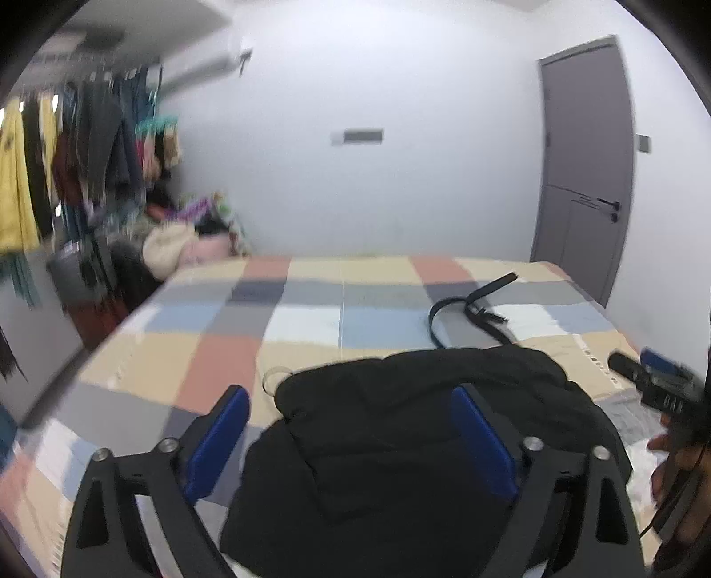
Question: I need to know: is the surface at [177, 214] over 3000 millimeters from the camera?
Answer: no

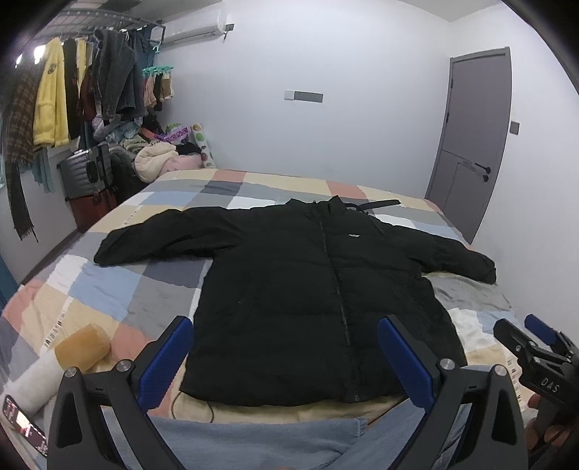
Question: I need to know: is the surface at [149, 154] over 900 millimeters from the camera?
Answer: yes

